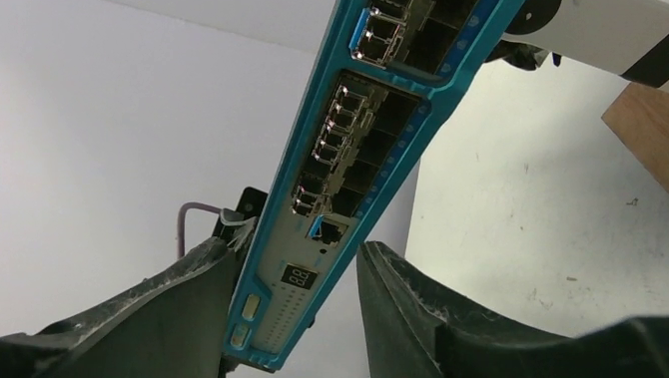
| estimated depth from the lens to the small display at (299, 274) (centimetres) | 20.7 |
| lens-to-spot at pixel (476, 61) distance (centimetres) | 12.3 |
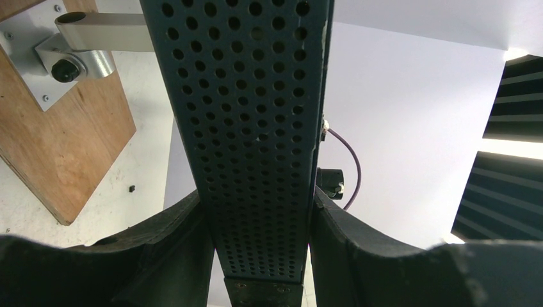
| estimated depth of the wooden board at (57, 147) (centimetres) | 36.1 |
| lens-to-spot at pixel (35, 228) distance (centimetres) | 36.0 |
